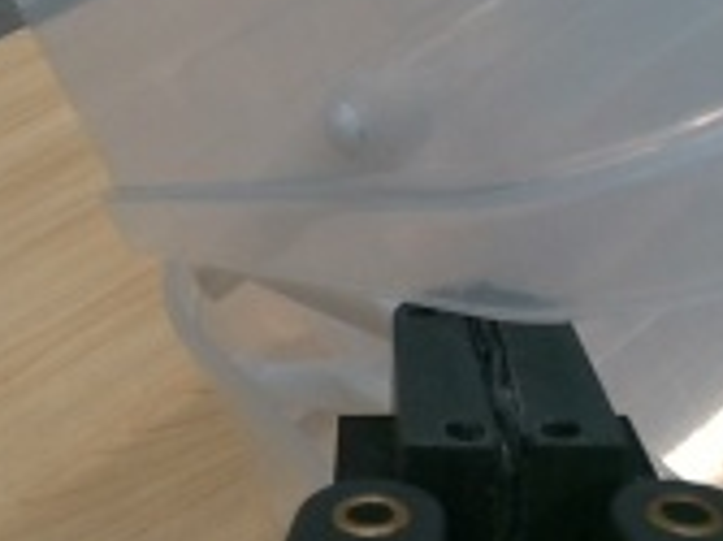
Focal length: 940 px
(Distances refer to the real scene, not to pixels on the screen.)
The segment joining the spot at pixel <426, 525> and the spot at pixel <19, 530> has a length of 250 mm.
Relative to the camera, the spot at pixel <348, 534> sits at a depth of 71 mm.
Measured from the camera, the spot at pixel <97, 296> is 348 mm away.
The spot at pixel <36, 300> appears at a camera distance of 348 mm.
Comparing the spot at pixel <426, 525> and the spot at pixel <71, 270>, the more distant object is the spot at pixel <71, 270>.
